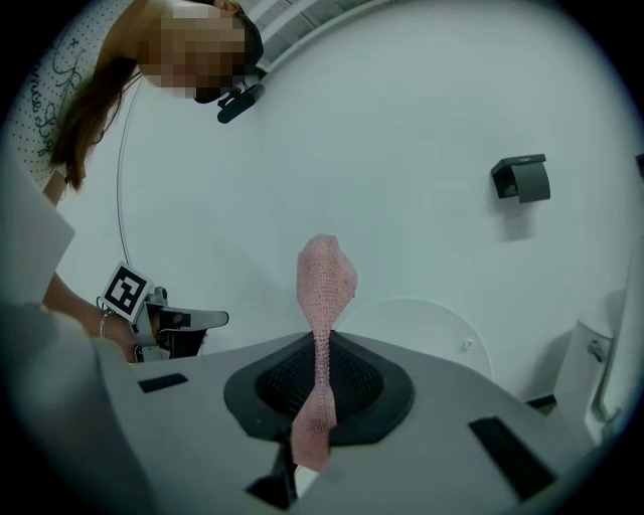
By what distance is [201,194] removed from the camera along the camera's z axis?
0.554 m

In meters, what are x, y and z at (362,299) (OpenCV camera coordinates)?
(0.166, 0.180, 0.633)

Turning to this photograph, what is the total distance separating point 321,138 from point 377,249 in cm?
58.8

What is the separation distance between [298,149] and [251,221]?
0.460 metres

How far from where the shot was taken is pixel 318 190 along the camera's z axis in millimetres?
675

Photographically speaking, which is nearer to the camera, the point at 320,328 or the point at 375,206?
the point at 320,328

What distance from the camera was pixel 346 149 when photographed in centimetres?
57.0

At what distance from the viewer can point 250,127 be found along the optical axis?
77.7cm

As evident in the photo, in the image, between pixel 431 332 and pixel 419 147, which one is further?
pixel 419 147

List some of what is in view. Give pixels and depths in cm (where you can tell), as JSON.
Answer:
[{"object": "pink cloth", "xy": [325, 286], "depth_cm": 11.0}, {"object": "black fixture", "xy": [522, 179]}, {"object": "toilet lid", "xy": [428, 331], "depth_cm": 23.1}]

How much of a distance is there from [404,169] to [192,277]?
0.905m

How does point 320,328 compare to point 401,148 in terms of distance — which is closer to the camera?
point 320,328

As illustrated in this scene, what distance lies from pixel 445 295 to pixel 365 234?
1.213 feet

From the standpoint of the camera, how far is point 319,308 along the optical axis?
0.105 m

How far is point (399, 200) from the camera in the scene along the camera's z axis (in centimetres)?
49.7

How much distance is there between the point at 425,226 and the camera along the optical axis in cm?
46.1

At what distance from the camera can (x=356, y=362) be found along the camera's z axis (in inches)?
2.70

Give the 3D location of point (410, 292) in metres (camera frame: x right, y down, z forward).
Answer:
(0.318, 0.129, 0.515)
